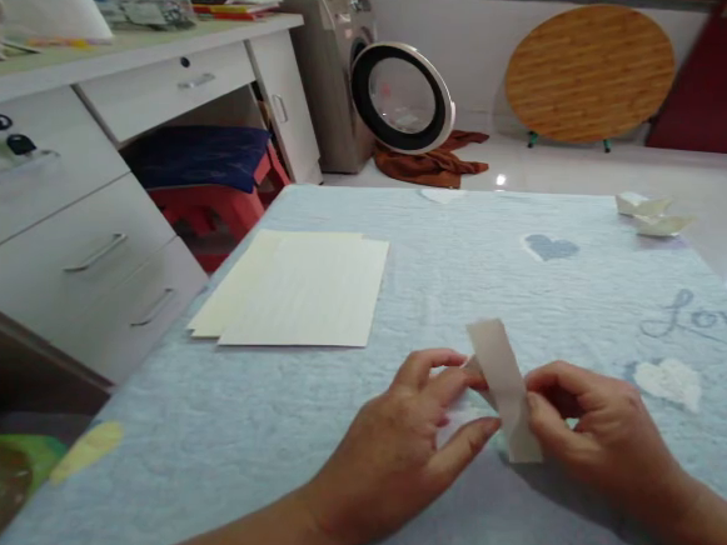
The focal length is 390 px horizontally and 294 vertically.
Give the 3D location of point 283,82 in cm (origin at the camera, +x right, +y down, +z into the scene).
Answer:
(-23.3, -72.4, 109.6)

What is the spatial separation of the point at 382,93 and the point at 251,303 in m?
1.833

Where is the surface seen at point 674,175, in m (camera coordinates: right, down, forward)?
(1.467, -0.587, 1.494)

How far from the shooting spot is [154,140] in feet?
3.323

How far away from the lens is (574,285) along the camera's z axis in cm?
42.4

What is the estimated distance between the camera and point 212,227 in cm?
146.4

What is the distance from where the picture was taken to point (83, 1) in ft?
2.085

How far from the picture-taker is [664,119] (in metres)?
1.687

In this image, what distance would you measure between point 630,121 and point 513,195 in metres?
1.848

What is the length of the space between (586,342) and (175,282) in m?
0.810

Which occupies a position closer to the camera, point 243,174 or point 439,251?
point 439,251

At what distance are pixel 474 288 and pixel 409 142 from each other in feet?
3.599

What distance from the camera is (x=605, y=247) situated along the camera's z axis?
464 mm

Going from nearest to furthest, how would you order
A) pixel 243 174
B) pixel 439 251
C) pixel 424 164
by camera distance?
pixel 439 251 → pixel 243 174 → pixel 424 164

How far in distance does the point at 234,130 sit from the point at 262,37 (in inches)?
13.01

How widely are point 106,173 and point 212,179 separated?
19.3 cm

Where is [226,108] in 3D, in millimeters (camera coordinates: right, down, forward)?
(-348, -565, 1038)

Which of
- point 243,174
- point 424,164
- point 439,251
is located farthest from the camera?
point 424,164

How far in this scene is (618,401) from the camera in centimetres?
23.5

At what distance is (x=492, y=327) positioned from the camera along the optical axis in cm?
27.5

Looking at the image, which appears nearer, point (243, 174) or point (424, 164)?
point (243, 174)

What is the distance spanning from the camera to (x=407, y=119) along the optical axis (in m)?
1.410
